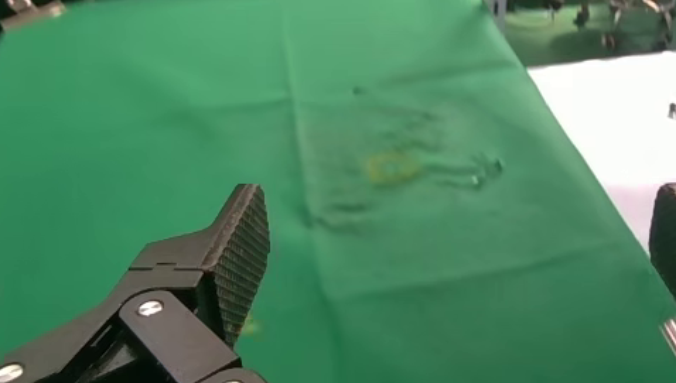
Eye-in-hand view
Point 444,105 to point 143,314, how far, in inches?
approximately 20.9 inches
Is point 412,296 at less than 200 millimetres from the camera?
no
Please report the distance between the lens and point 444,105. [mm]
approximately 607 millimetres
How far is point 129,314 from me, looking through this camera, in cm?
approximately 10.5 centimetres
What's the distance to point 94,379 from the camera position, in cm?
approximately 9.8 centimetres
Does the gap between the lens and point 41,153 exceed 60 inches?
no
